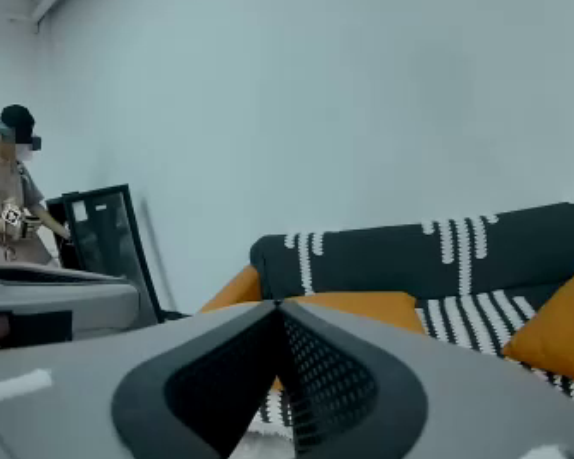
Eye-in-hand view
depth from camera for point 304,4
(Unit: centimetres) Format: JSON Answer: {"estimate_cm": 88.6}
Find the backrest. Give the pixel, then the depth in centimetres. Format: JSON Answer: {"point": [439, 250], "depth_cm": 95.8}
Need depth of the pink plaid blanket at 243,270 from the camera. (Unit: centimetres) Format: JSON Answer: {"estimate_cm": null}
